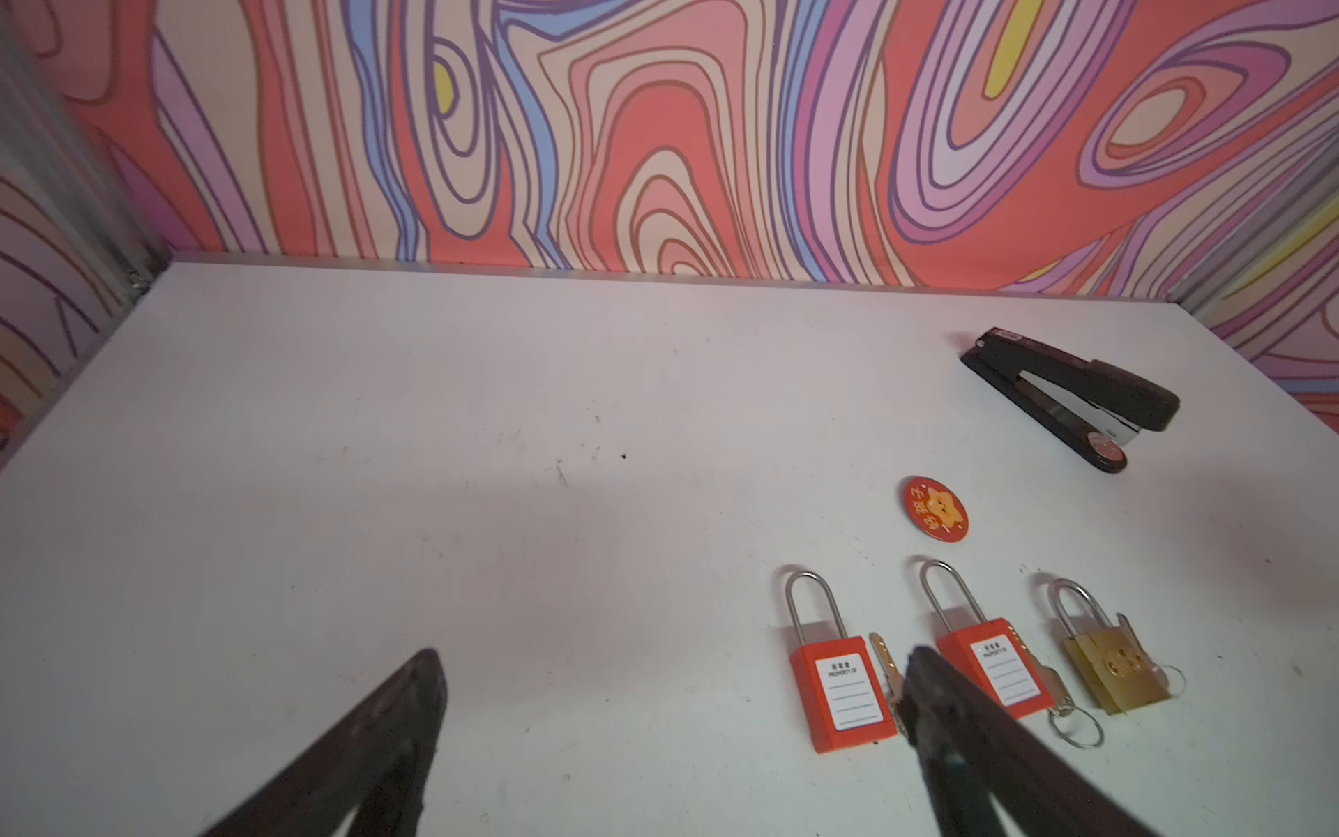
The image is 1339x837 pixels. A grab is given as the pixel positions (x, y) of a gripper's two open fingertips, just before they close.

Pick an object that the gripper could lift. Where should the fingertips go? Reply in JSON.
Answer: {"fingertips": [[823, 615], [858, 792]]}

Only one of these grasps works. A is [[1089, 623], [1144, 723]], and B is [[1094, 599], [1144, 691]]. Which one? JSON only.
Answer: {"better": "A", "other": "finger_hits_object"}

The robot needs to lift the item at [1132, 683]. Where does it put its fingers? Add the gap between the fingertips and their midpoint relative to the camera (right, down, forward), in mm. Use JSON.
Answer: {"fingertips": [[1081, 617], [1156, 729]], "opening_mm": 61, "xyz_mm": [277, 151, 293]}

